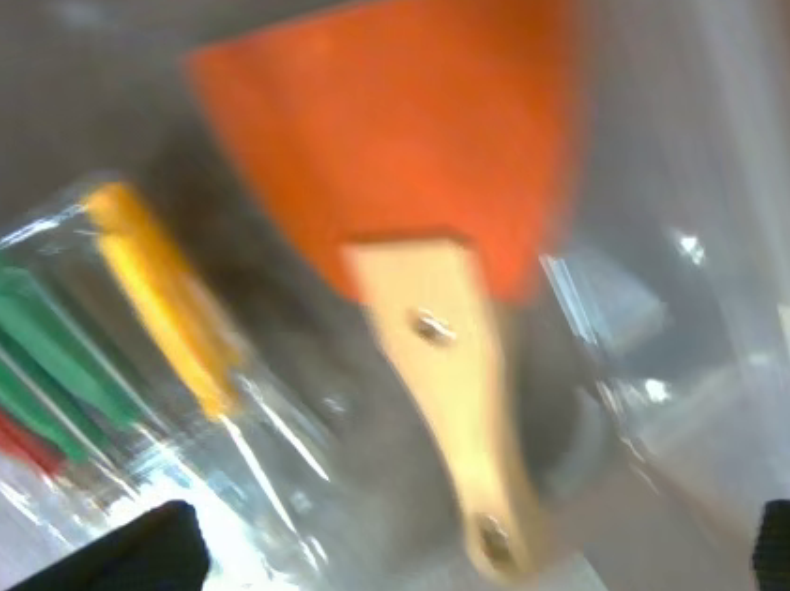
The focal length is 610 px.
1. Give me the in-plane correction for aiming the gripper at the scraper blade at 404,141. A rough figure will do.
1 inch to the left / 2 inches up.
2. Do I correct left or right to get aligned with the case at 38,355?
Left.
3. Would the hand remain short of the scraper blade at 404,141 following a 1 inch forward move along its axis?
Yes.
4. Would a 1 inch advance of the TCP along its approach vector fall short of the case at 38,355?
Yes.
